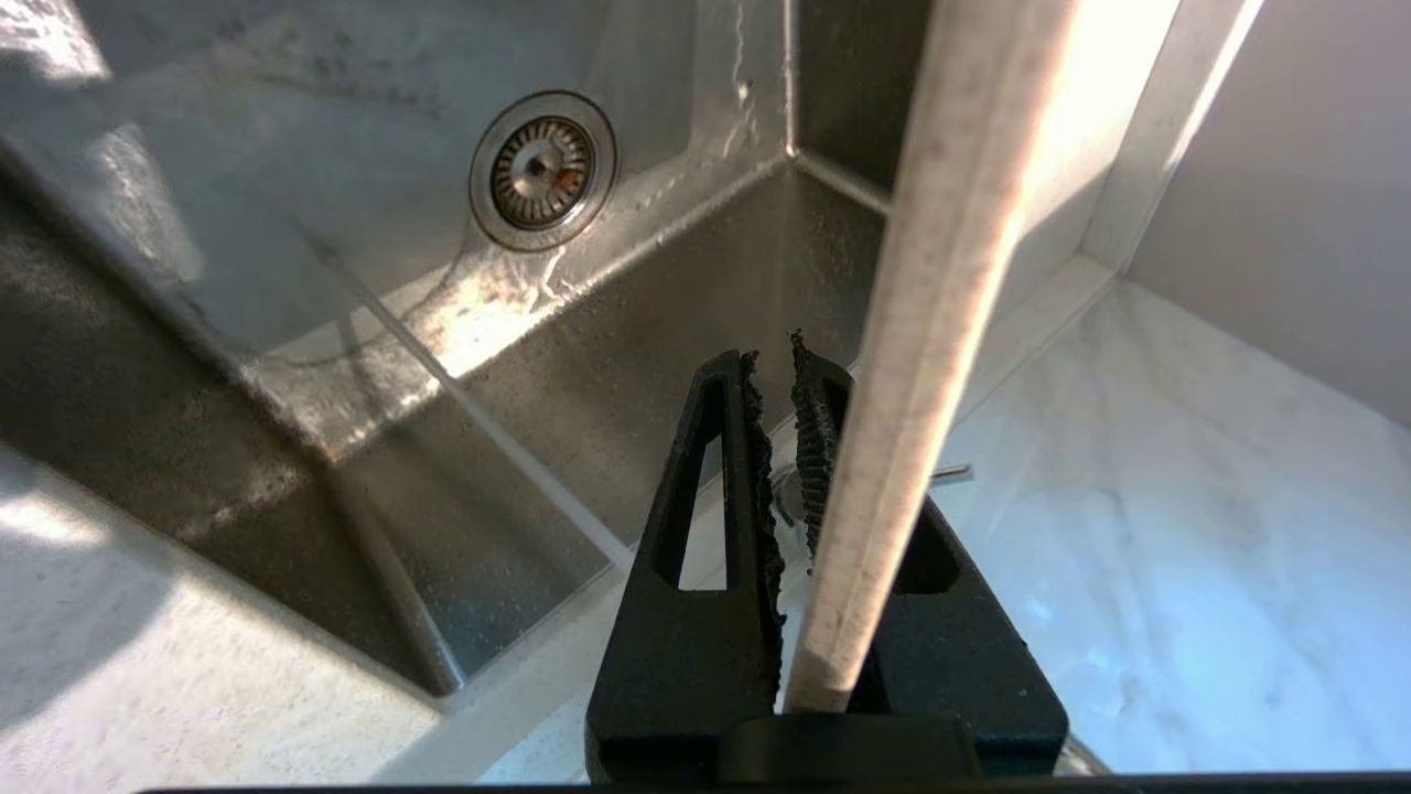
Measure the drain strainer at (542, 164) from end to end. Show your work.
Physical size ≈ 11.1 cm
Edge pixels: (542, 94), (542, 248)
Size in the image = 248 − 94 = 154 px
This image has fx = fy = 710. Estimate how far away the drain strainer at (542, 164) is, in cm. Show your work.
Depth = focal length × physical size ÷ size in the image = 710 × 11.1 ÷ 154 = 51.2 cm
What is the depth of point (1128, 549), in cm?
52.4
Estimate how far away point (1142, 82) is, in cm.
55.5
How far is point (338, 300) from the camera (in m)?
0.455
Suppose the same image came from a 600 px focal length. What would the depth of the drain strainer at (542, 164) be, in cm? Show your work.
Depth = focal length × physical size ÷ size in the image = 600 × 11.1 ÷ 154 = 43.2 cm
